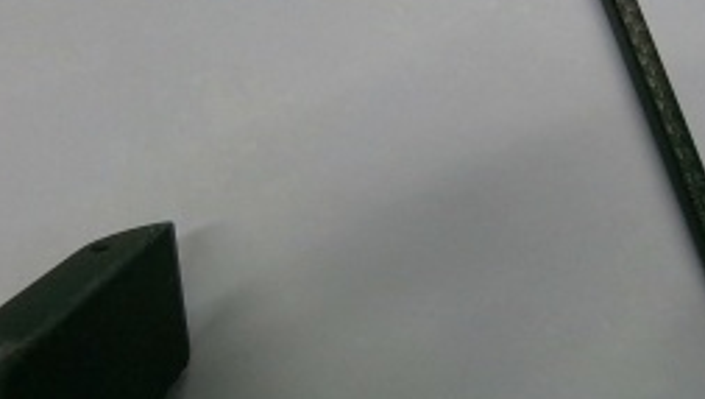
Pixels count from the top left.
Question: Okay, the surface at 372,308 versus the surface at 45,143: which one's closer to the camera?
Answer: The surface at 372,308.

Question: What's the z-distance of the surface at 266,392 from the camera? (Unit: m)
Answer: 0.099m.

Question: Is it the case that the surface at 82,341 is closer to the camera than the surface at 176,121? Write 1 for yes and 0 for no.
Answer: 1

